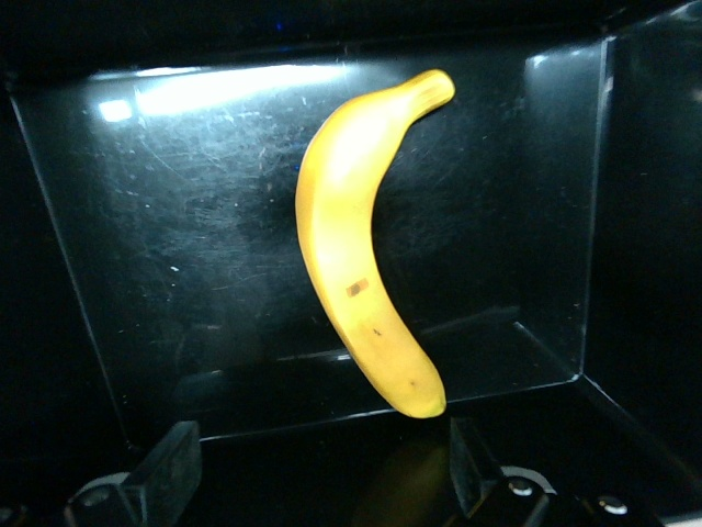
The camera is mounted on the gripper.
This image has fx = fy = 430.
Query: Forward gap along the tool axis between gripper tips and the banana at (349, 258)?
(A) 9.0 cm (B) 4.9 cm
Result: B
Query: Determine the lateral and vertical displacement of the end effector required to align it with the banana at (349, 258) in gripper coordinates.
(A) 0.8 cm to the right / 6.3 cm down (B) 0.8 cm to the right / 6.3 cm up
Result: B
